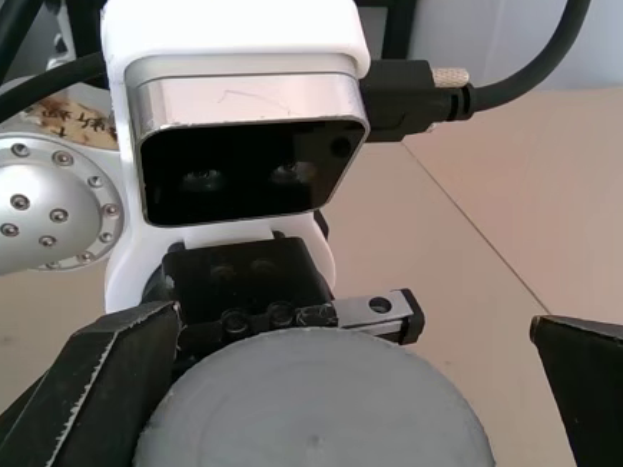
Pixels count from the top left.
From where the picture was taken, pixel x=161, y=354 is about 9.1 centimetres away.
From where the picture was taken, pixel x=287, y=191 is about 12.1 centimetres away.
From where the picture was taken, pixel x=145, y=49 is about 9.4 centimetres away.
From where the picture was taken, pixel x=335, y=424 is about 7.5 centimetres away.
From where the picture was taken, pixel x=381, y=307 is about 14.9 centimetres away.
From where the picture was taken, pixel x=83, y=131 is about 19.0 centimetres away.
